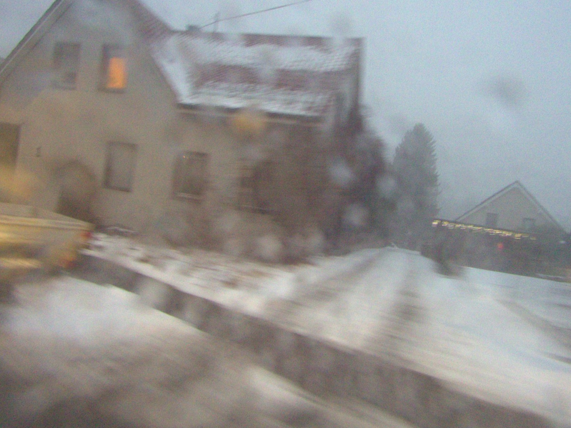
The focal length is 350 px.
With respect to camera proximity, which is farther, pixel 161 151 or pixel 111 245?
pixel 161 151

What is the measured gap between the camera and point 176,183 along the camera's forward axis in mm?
11239

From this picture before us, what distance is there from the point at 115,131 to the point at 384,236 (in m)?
27.3

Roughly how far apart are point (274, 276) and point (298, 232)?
8.85 feet

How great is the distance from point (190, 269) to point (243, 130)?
2.85m

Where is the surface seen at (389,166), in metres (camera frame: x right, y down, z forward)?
(4.54, -1.98, 15.03)

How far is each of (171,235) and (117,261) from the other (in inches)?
82.5

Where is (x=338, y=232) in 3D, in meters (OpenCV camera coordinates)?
(2.02, 0.68, 13.10)

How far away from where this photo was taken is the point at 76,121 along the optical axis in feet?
40.5

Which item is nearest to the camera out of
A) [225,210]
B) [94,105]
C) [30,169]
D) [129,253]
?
[129,253]

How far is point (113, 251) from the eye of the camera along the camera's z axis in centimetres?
853

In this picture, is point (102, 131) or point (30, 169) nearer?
point (102, 131)

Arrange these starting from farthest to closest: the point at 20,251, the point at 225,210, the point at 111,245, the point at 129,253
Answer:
the point at 225,210, the point at 111,245, the point at 129,253, the point at 20,251

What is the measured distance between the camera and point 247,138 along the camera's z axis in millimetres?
5671

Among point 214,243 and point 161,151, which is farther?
point 161,151

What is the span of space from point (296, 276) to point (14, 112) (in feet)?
40.2

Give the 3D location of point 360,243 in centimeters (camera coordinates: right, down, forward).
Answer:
(370, 138, 1707)

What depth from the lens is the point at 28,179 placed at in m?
13.0

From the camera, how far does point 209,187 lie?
10.6 meters

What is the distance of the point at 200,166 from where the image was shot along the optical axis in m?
11.4

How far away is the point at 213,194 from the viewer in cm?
1077

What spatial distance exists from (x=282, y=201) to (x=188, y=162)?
3.80m

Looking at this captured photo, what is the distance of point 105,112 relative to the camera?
12.0m
